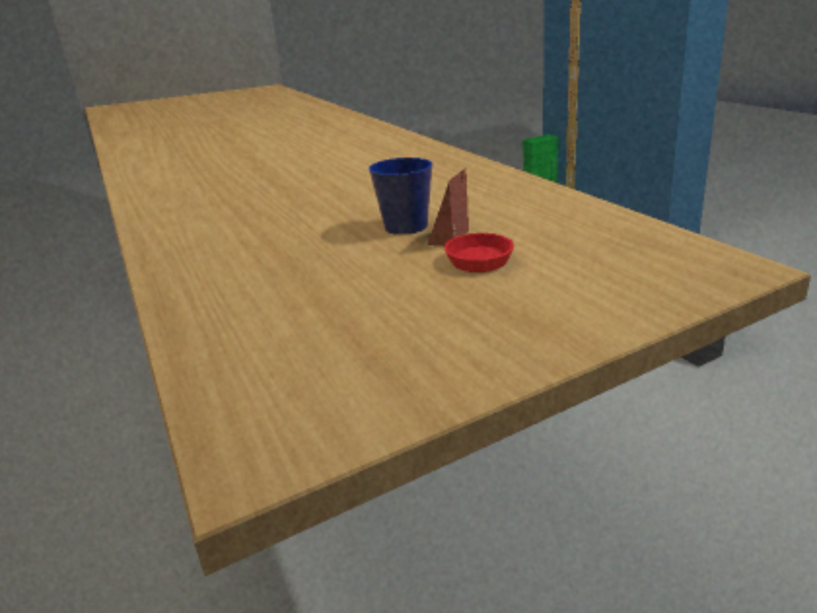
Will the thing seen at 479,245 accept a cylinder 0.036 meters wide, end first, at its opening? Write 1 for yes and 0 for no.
1

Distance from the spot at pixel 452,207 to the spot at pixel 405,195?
0.064 meters

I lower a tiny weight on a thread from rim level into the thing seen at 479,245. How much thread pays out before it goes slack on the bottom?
0.013 meters

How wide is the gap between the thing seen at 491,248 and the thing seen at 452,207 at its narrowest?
0.012 meters

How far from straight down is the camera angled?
62 deg

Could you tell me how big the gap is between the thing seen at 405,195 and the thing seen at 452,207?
0.022 meters

